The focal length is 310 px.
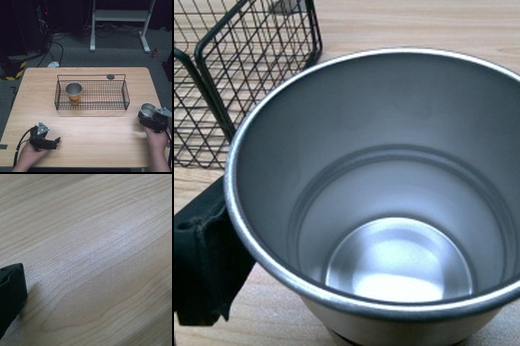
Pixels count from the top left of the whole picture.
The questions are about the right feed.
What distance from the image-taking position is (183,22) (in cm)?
33.8

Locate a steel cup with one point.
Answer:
(408, 195)

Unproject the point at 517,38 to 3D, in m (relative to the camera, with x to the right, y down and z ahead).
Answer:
(0.141, -0.111, 0.249)

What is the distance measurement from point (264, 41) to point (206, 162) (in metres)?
0.149

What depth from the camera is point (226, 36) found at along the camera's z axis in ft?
0.998

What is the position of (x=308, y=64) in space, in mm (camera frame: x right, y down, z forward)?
(-30, -87, 252)

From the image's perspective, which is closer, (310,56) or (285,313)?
(285,313)

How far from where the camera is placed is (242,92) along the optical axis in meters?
0.237

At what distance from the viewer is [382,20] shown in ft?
0.962

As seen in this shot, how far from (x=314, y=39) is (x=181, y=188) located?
0.513ft

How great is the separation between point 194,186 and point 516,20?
0.946 feet

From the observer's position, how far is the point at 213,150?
0.200m

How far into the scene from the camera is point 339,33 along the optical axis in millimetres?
286

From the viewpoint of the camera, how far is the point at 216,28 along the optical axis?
13.4 cm

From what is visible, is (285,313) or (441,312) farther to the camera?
(285,313)

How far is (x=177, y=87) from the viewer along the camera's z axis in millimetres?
250

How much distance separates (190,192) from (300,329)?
0.333 feet

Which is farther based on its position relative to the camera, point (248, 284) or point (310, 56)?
point (310, 56)
